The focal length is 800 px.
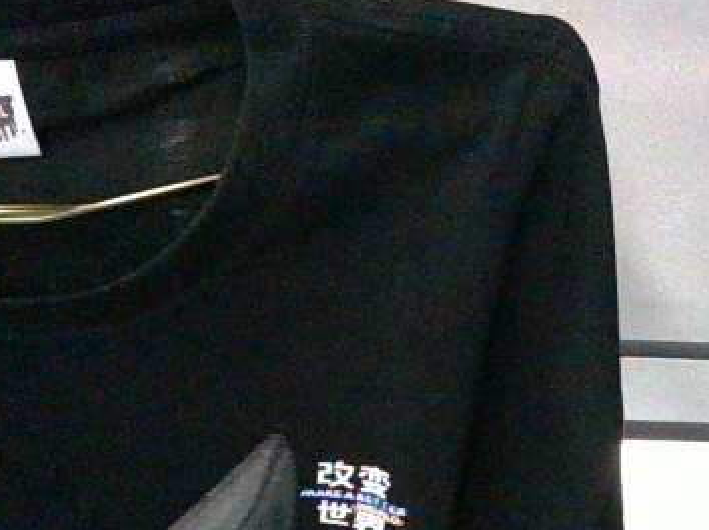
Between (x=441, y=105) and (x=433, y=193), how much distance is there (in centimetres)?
2.8

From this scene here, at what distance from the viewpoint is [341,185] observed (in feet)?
0.813

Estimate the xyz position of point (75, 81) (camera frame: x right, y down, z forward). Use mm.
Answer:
(-82, -54, 249)

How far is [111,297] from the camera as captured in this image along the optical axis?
0.861 feet

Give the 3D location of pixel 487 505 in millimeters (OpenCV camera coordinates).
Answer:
(56, 102, 329)

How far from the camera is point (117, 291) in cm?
26.1

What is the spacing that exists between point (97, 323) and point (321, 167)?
93 millimetres

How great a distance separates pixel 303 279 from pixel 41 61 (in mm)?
101

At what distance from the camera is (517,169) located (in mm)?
248

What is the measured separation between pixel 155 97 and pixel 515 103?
0.359ft

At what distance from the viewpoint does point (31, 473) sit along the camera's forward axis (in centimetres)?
30.5

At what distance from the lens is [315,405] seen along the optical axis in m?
0.296

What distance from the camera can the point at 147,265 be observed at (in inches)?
10.07

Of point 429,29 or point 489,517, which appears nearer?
point 429,29

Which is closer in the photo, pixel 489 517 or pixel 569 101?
pixel 569 101

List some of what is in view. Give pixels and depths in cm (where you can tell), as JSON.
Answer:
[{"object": "thin wire clothes hanger", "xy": [27, 211]}, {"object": "black T-shirt", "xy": [387, 289], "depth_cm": 27.1}]

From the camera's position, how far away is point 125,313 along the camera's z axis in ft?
0.877
